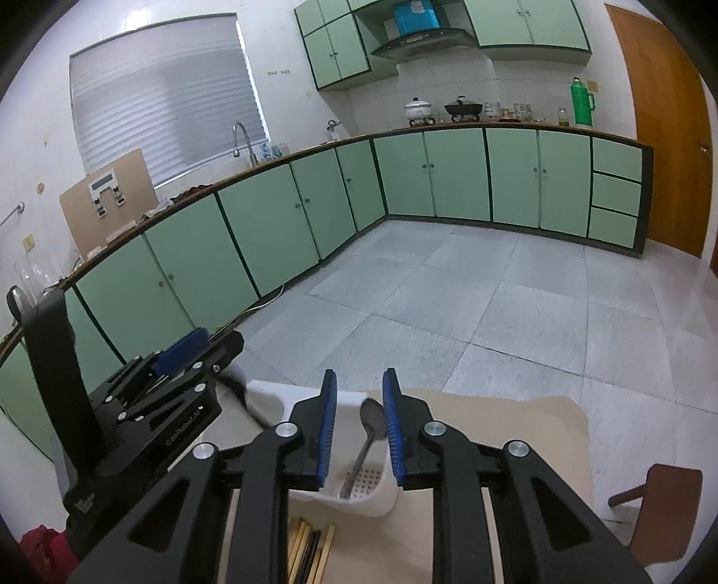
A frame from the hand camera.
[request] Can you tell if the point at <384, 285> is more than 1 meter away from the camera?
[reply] Yep.
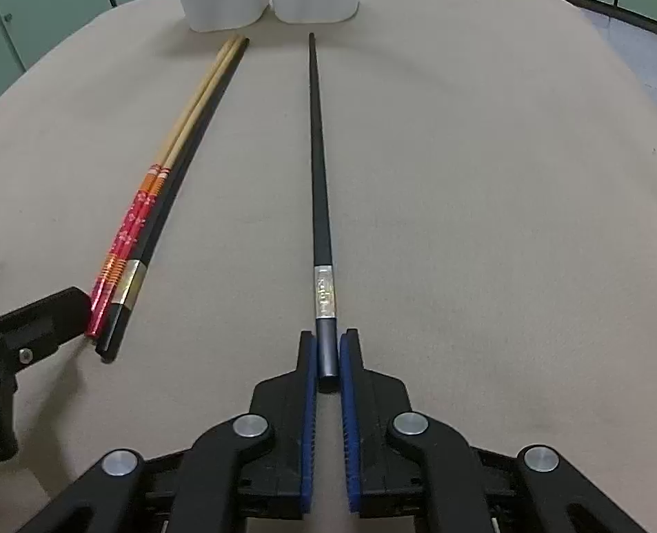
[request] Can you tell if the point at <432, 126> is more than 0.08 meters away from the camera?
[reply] Yep.
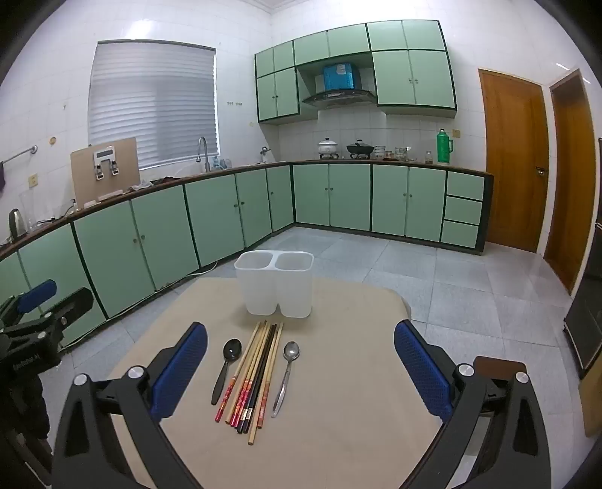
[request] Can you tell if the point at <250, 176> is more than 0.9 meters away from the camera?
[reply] Yep.
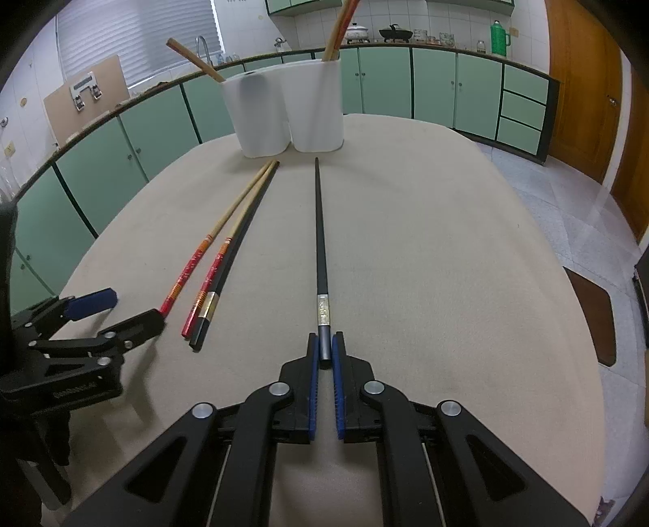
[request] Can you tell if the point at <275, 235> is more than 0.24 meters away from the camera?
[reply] Nope.
